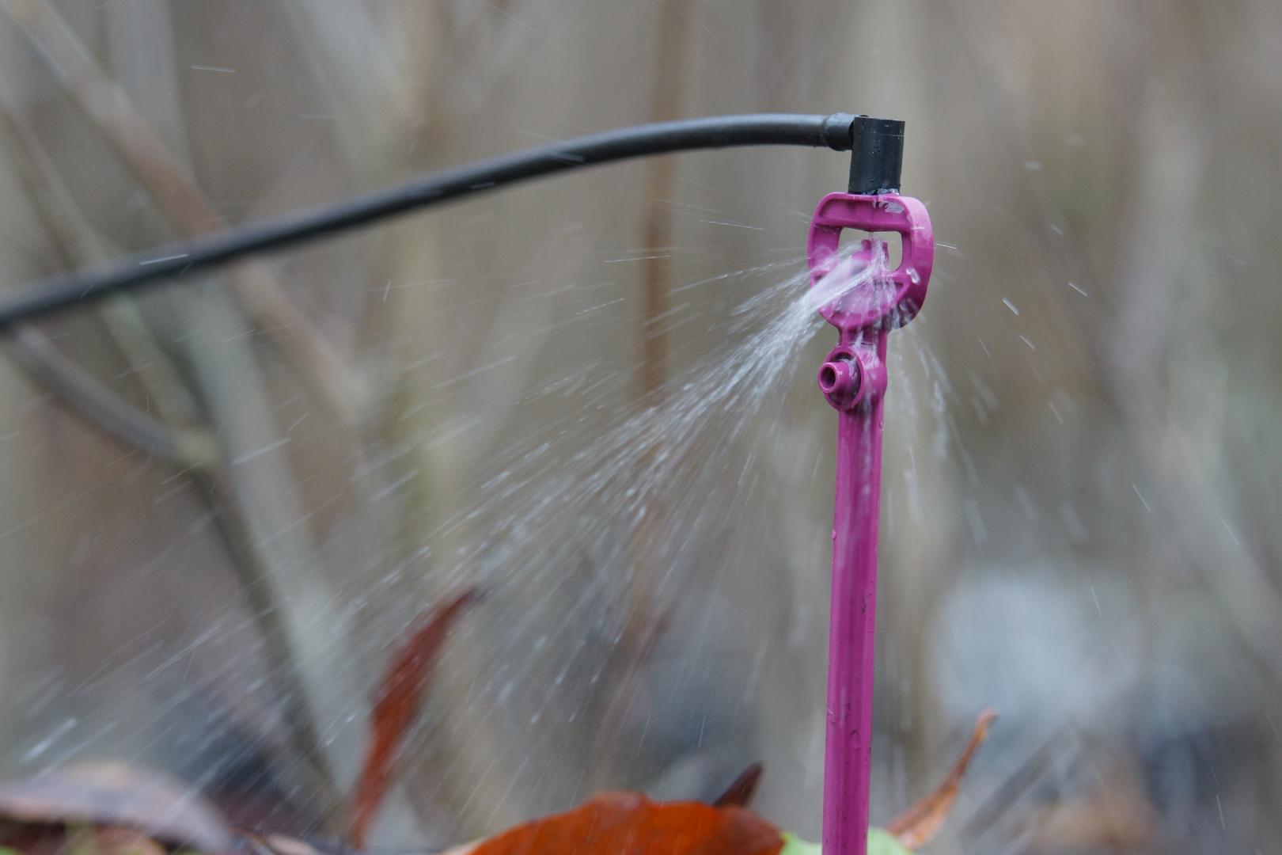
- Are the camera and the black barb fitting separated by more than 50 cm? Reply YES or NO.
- NO
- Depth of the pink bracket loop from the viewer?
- 33.1 cm
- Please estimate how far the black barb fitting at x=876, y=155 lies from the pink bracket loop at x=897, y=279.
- 2.5 cm
